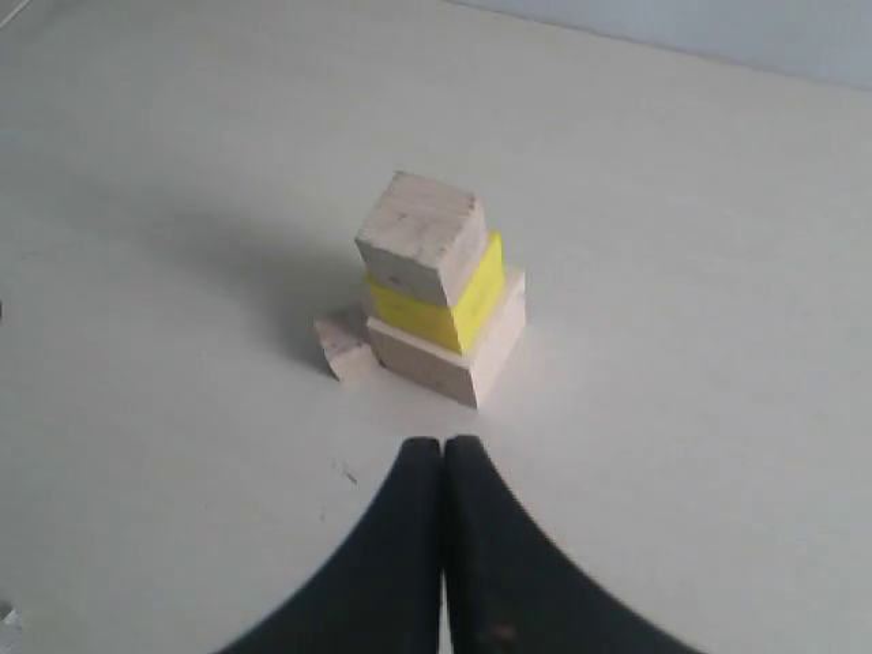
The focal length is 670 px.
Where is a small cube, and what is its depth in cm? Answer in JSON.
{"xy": [423, 239], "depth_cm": 34.1}
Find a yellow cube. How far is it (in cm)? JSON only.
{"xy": [450, 327], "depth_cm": 39.6}
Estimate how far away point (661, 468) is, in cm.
45.5
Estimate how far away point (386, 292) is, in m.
0.396
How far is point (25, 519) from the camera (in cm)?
50.5
